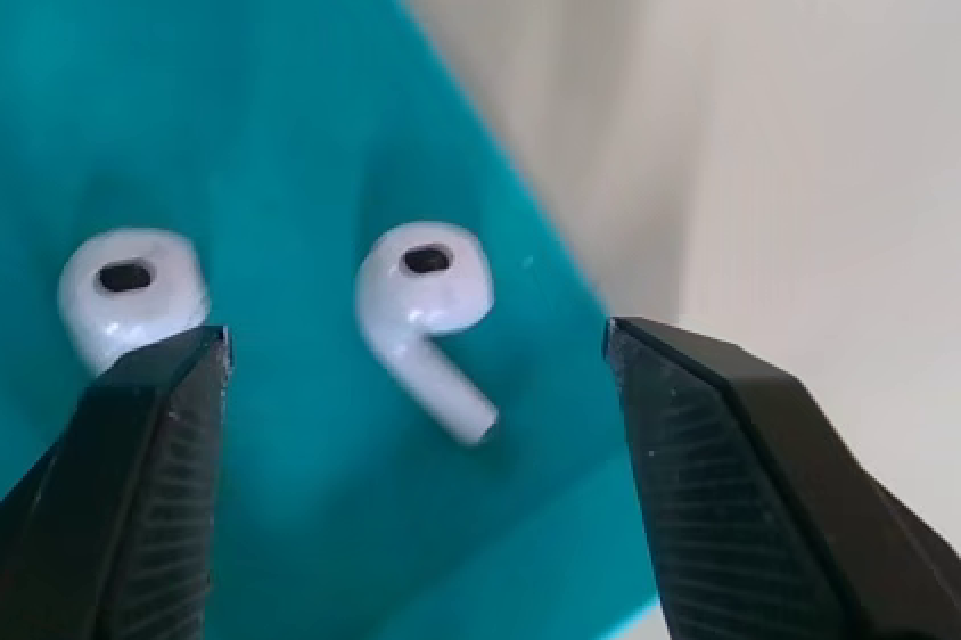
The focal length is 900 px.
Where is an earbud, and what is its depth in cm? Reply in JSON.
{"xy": [424, 288], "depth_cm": 13.0}
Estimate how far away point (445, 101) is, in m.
0.145
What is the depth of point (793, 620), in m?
0.064
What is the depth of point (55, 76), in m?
0.137
